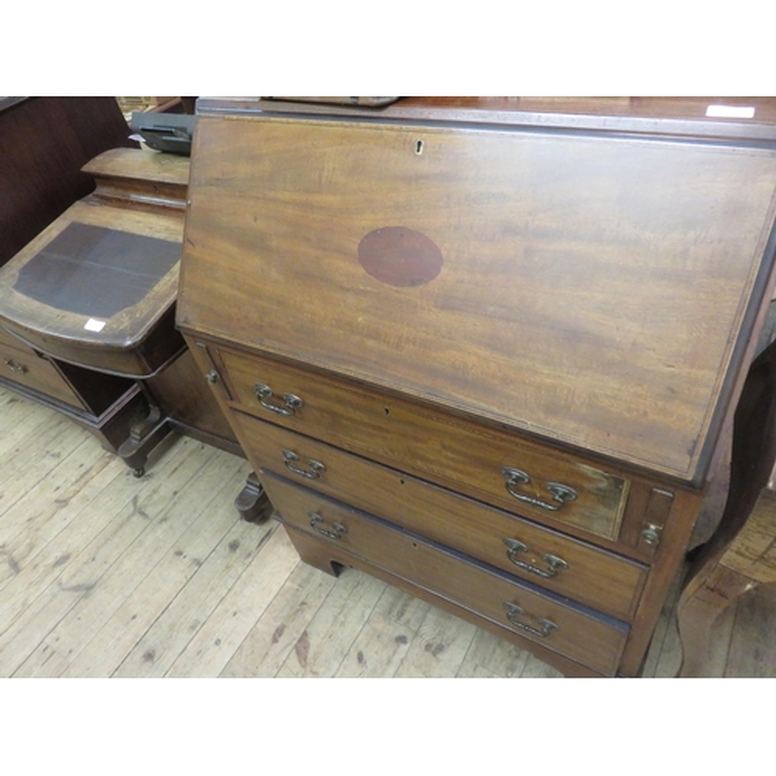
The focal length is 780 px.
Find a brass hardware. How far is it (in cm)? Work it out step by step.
Pixel: (525, 478)
Edges: (502, 474), (573, 500)
Apparent size = √((573 − 502)² + (500 − 474)²) = 76 px
Physical size ≈ 10.3 cm
Depth = focal length × physical size ÷ apparent size = 780 × 10.3 ÷ 76 = 105.7 cm
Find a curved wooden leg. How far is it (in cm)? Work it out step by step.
Pixel: (705, 612)
Edges: (680, 677), (725, 567)
Apparent size = √((725 − 680)² + (677 − 567)²) = 119 px
Physical size ≈ 18.3 cm
Depth = focal length × physical size ÷ apparent size = 780 × 18.3 ÷ 119 = 119.9 cm
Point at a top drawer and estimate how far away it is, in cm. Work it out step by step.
Pixel: (432, 444)
Edges: (227, 373), (621, 512)
Apparent size = √((621 − 227)² + (512 − 373)²) = 418 px
Physical size ≈ 61.2 cm
Depth = focal length × physical size ÷ apparent size = 780 × 61.2 ÷ 418 = 114.2 cm
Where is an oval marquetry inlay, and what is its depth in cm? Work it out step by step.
Pixel: (399, 256)
Edges: (359, 249), (441, 264)
Apparent size = √((441 − 359)² + (264 − 249)²) = 83 px
Physical size ≈ 11.5 cm
Depth = focal length × physical size ÷ apparent size = 780 × 11.5 ÷ 83 = 108.1 cm
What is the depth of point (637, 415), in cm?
93.6
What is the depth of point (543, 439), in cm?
98.2
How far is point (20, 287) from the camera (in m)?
1.670
